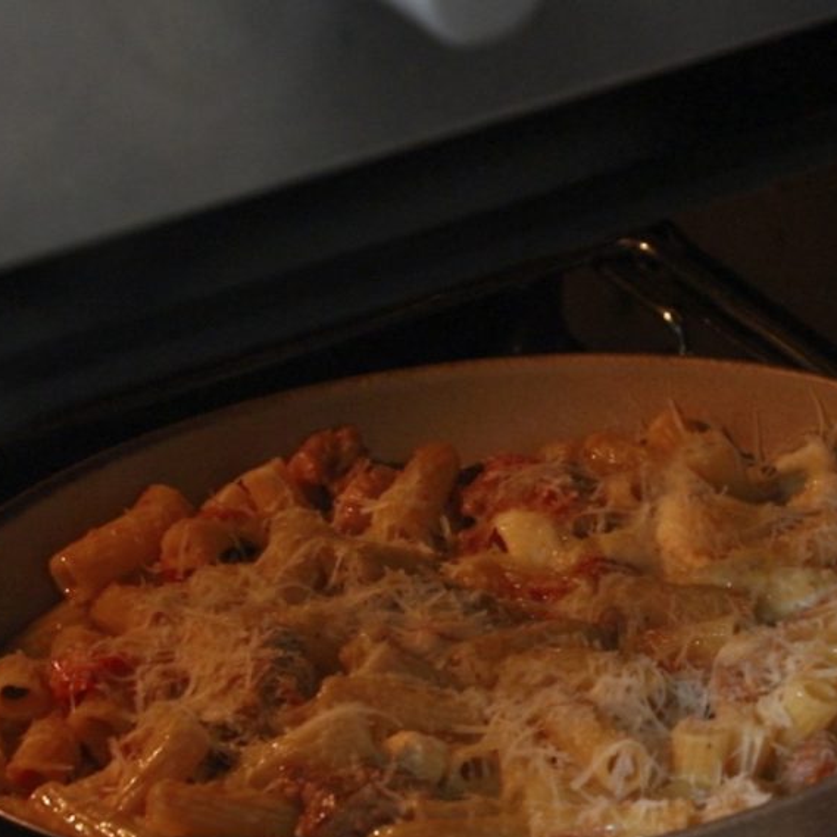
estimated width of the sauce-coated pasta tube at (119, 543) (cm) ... 1.4
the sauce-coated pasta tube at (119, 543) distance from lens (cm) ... 90.0
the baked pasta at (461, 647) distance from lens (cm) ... 85.4
